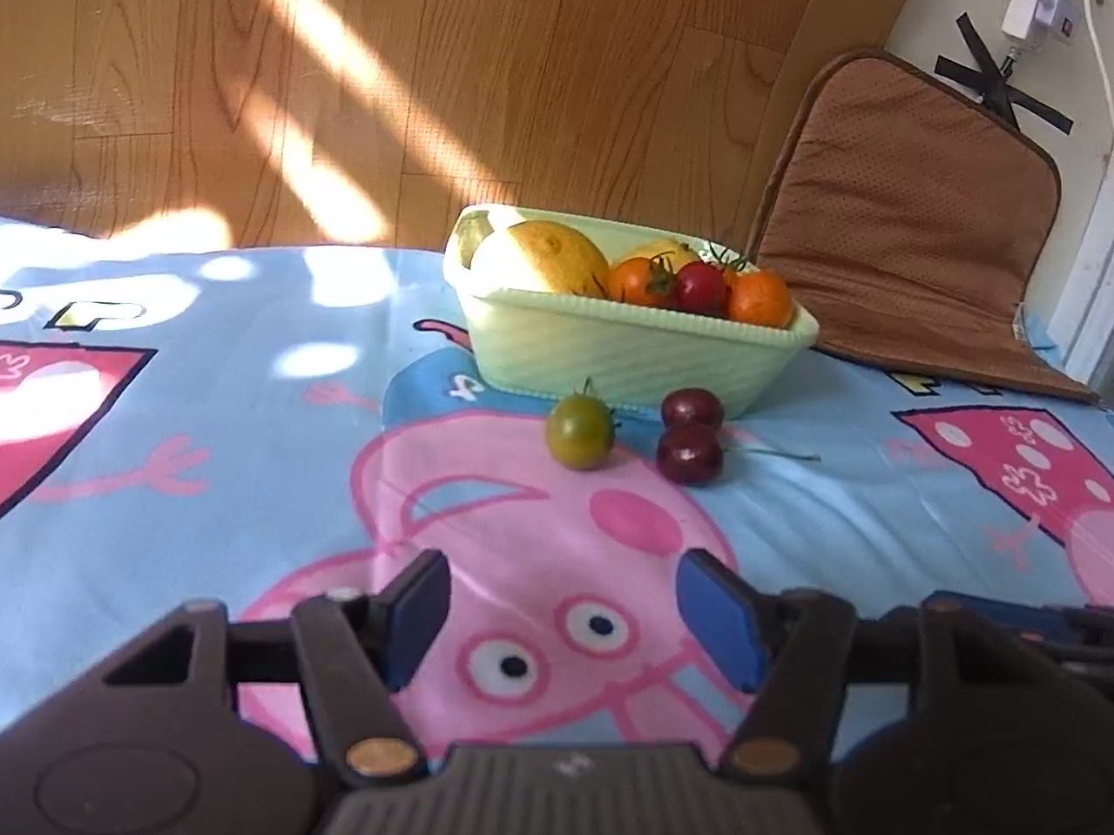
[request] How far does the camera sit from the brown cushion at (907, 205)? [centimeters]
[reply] Roughly 50.9 centimeters from the viewpoint.
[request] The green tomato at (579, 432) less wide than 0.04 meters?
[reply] yes
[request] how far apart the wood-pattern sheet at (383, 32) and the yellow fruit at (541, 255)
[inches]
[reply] It's about 9.2 inches.
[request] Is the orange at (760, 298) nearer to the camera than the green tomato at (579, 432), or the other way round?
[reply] It's the green tomato.
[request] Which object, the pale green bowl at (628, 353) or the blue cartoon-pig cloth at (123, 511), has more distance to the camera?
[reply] The pale green bowl is deeper.
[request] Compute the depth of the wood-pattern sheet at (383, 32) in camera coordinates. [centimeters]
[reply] It's about 37.0 centimeters away.
